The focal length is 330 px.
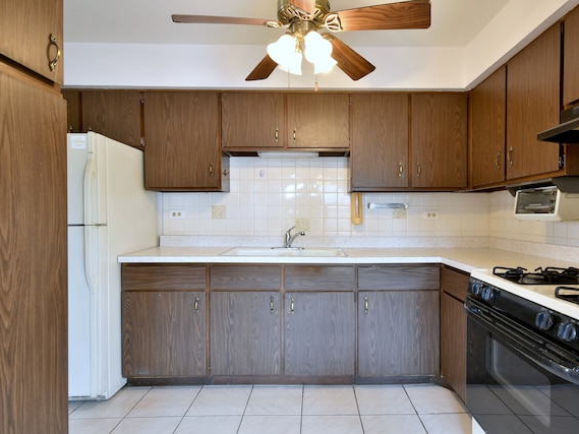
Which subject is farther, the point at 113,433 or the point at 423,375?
the point at 423,375

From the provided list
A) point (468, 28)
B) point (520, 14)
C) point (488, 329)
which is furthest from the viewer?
point (468, 28)

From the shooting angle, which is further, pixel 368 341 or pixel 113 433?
pixel 368 341

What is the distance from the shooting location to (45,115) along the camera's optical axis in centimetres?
94

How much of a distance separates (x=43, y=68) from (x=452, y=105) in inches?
96.7

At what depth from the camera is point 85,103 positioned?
8.03 feet

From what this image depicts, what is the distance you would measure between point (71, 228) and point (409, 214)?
7.90 ft

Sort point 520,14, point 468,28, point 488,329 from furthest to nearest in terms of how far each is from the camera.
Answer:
point 468,28 → point 520,14 → point 488,329

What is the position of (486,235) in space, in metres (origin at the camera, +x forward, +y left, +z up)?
(2.71, -1.64, -0.15)

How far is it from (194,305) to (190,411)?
0.61 m

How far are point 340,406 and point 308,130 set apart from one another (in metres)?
1.85

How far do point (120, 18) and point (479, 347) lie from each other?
8.89 feet

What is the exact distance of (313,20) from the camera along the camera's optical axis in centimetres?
154

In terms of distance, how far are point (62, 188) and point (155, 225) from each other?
1.74 m

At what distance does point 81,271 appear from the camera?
196cm

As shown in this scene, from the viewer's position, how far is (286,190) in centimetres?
275

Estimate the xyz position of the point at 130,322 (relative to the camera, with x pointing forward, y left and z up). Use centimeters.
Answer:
(217, 104, -69)

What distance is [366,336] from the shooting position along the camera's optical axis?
2161 millimetres

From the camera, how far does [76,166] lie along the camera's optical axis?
6.39 feet

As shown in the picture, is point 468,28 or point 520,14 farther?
point 468,28

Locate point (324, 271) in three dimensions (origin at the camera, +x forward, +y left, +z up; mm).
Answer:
(2168, -230, -362)

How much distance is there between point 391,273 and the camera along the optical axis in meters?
2.16

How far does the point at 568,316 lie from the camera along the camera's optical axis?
1.00 m
